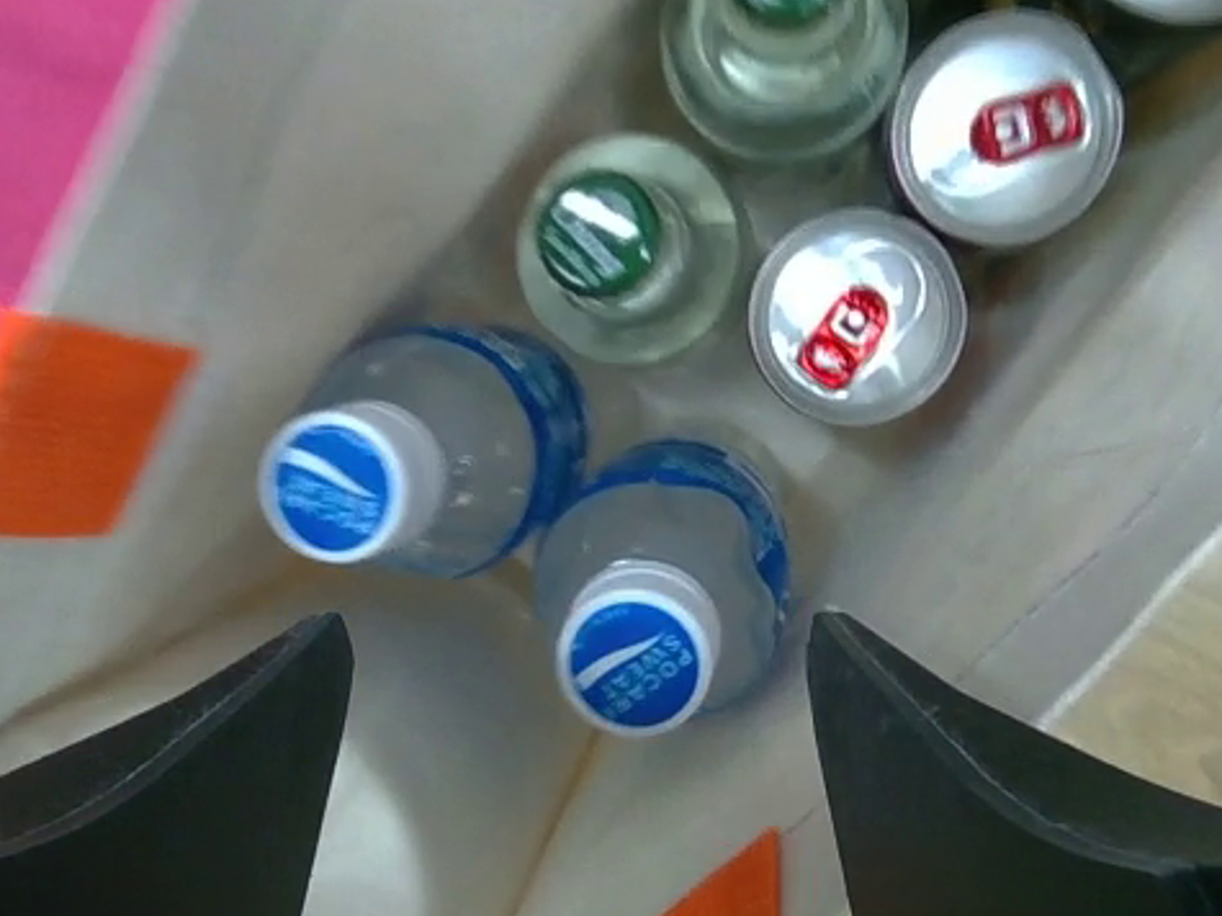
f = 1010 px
To crop the Pocari Sweat bottle at (438,446) out of this picture while leaving the green-capped Chang bottle at (788,6) in, which edge, right or left, should the crop come from? left
Cutting the photo along a vertical line between the Pocari Sweat bottle at (438,446) and the green-capped Chang bottle at (788,6), which half, left or right, would the green-capped Chang bottle at (788,6) end up in? right
In a Cartesian frame with y pointing up over the image, would subtracting the y of the green-capped Chang bottle at (788,6) from the y of the Pocari Sweat bottle at (438,446) give a positive or negative number? negative
